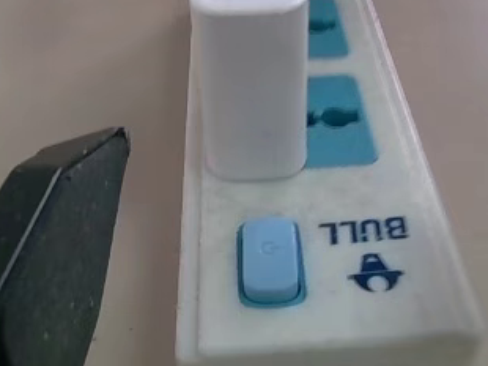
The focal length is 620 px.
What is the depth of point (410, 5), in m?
0.248
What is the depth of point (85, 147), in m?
0.087
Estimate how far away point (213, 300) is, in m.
0.116
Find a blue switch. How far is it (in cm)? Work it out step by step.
Location: (268, 259)
Edge pixels: (238, 262), (301, 262)
Span in the image = 301 - 238 = 63 px
Real span ~ 1.2 cm
Distance = focal length * real span / span in the image = 620 * 1.2 / 63 = 11.8 cm
